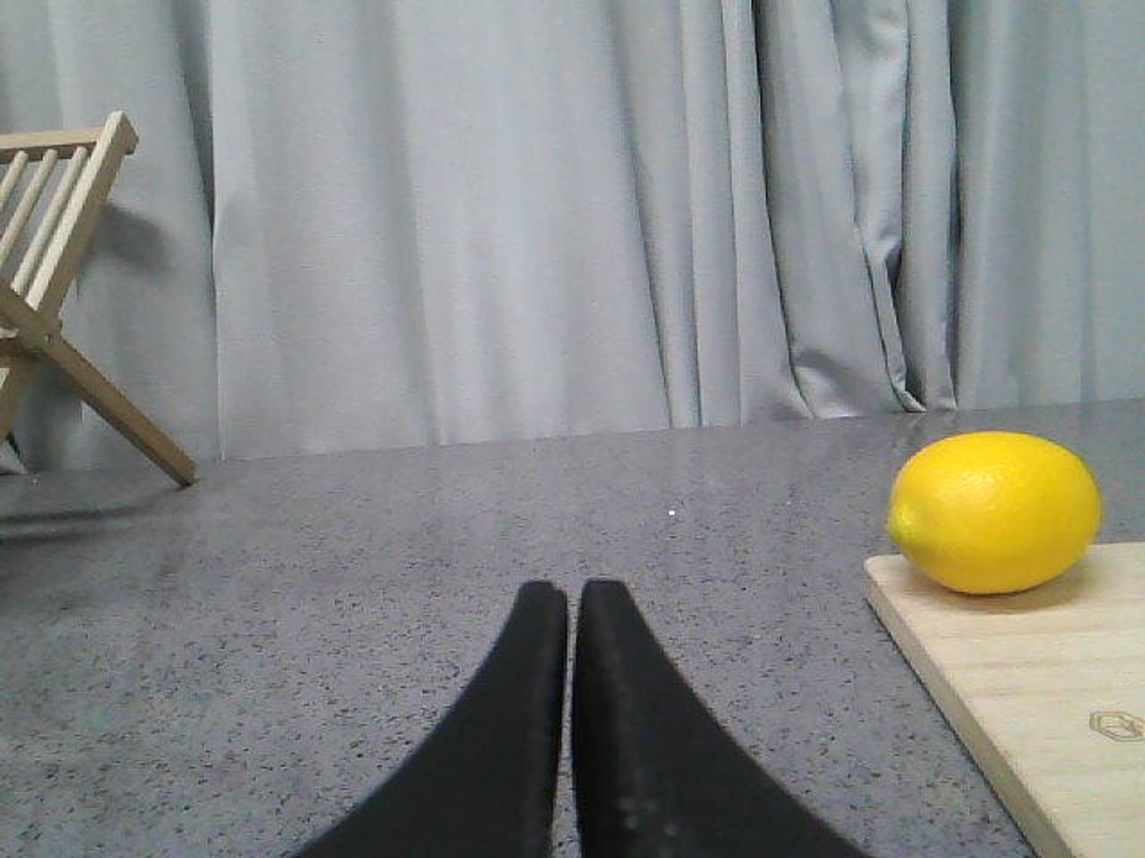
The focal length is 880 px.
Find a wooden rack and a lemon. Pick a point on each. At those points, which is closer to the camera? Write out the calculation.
Wooden rack: pixel (63, 288), depth: about 55.3 cm
Lemon: pixel (997, 512), depth: about 33.4 cm
Comparison: 33.4 < 55.3
Answer: lemon
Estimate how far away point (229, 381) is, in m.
0.729
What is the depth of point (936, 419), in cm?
70.4
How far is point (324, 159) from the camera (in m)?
0.697
